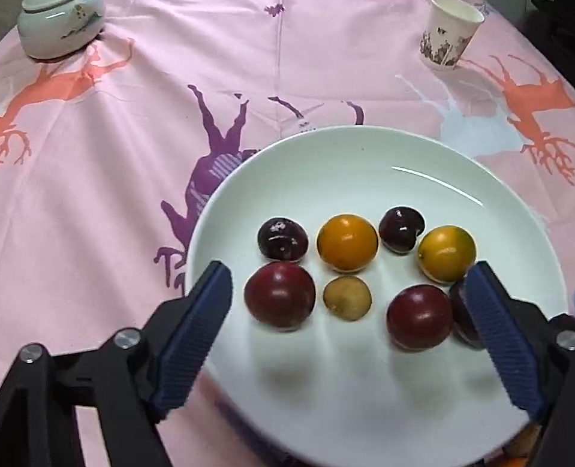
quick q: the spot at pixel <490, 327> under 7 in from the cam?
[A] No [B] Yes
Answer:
B
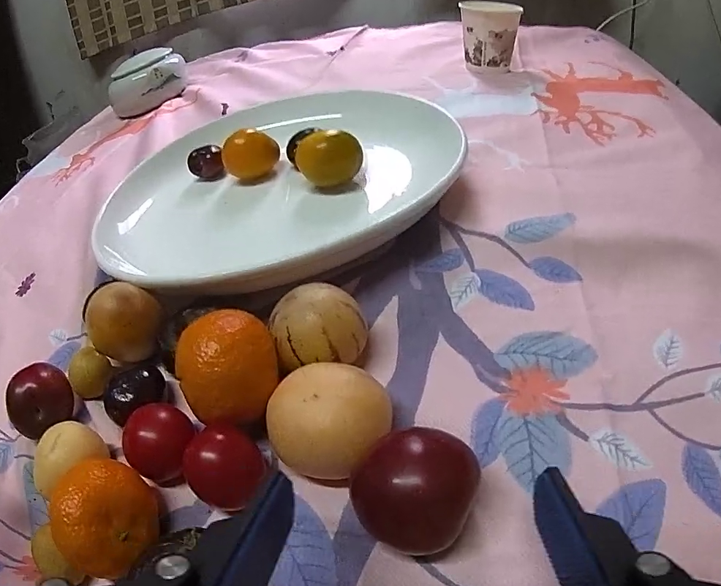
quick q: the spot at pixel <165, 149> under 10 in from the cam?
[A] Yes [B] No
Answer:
B
